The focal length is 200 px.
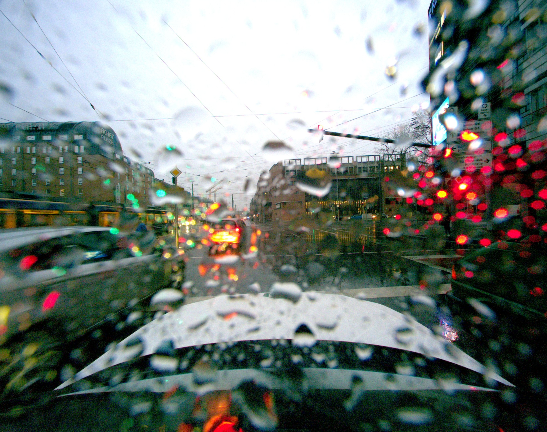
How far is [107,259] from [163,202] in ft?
28.7

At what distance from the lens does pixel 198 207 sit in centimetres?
1115

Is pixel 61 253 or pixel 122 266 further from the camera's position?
pixel 122 266

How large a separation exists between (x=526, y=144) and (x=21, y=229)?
703 inches

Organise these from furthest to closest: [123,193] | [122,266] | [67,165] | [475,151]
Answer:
[123,193] → [67,165] → [475,151] → [122,266]

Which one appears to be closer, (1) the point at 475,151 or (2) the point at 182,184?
(2) the point at 182,184

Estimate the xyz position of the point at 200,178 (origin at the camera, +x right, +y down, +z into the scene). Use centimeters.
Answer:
(-412, -193, 1099)

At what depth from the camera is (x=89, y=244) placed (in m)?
2.51

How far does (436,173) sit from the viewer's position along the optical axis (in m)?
12.8

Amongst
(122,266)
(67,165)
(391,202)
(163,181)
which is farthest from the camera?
(391,202)

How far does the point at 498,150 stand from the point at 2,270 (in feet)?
58.7

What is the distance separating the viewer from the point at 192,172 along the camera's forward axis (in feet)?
35.9

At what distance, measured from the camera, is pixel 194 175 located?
35.6ft

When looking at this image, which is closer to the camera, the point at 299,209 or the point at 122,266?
the point at 122,266

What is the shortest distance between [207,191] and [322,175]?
6000 centimetres

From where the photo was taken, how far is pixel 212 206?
31.4 feet

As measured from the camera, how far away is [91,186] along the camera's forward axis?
173 feet

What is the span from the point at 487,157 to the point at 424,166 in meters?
2.95

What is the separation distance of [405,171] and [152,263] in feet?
49.6

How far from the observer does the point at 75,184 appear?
52.7 m

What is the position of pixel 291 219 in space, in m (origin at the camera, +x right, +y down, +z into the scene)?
(4.45, 1.53, 65.26)

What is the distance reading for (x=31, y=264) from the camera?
2199 mm

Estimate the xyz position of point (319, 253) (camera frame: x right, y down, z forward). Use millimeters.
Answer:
(1711, 1521, 8226)
